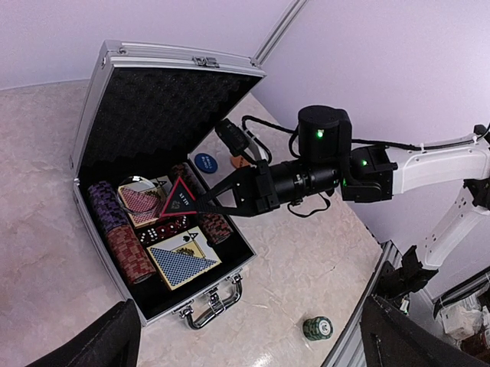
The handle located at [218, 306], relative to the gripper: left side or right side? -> left
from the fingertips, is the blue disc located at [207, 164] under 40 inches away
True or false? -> true
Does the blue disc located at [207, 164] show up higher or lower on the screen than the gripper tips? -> higher
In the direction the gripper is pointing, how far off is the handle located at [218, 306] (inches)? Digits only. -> 6.7
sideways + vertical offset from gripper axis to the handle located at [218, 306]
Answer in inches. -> left by 1.5, then down by 8.3
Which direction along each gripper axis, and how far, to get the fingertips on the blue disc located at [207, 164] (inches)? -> left by 2.9, then down by 4.3, then forward by 16.8
